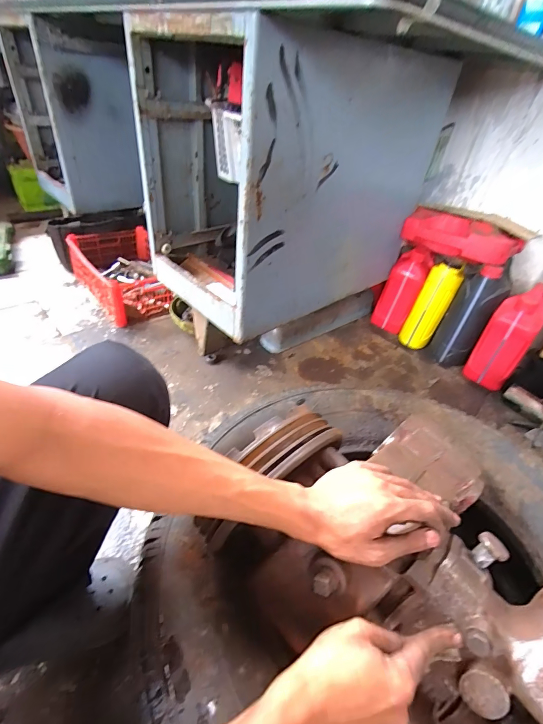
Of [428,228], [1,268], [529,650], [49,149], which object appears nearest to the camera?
[529,650]

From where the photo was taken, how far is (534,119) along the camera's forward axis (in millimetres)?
906

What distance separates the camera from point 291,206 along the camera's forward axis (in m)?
0.704

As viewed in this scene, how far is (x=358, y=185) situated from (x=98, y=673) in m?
1.007

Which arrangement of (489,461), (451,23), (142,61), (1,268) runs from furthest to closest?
(1,268)
(142,61)
(489,461)
(451,23)

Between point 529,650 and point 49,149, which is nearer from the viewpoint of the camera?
point 529,650

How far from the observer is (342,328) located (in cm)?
123.9

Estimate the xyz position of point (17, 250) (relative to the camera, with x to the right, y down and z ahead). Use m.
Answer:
(-0.971, -0.426, 1.370)

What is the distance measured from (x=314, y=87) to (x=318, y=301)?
45.9 cm

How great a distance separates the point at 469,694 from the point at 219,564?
0.285 metres

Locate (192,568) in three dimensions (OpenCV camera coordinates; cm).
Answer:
(-10.0, 25.9, 45.6)

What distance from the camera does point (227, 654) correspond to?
400mm

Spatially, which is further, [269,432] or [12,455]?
[269,432]

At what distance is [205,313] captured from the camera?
2.870 ft

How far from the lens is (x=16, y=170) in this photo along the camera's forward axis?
5.421ft

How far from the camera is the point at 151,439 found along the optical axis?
0.297 meters

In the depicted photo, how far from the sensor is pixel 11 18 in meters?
1.062

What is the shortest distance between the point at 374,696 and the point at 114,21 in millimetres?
1530

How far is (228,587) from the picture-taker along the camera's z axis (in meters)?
0.452

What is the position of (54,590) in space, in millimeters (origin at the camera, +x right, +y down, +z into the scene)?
(-277, 292, 462)

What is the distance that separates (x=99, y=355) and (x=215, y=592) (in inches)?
12.54

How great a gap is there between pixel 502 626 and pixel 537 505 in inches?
12.35

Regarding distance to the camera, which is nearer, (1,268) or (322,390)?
(322,390)
